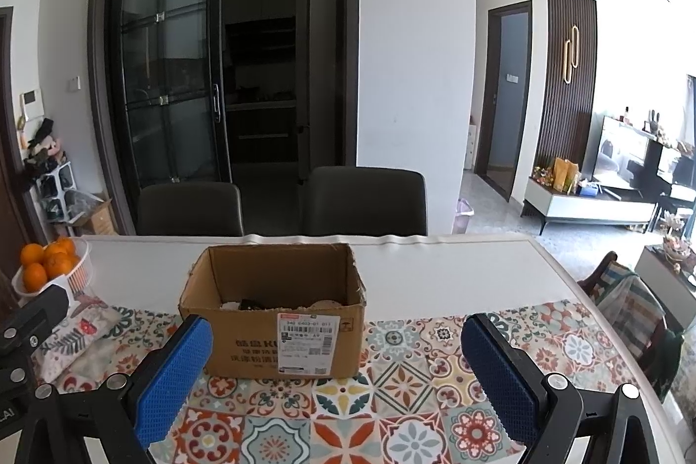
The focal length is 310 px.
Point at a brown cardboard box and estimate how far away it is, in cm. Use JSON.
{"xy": [271, 334], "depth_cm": 36.5}
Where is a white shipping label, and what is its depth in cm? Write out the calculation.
Location: (306, 343)
Opposite edges: (276, 343), (335, 347)
Span in pixels = √((335 − 276)² + (347 − 343)²) = 59 px
True span ≈ 7.7 cm
Depth = focal length × true span ÷ span in pixels = 310 × 7.7 ÷ 59 = 40.5 cm
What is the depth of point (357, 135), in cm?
149.6
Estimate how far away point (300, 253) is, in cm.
48.1
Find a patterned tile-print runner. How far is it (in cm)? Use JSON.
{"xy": [411, 389], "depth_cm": 40.8}
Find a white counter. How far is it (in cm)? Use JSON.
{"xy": [455, 265], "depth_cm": 68.4}
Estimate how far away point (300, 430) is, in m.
0.350
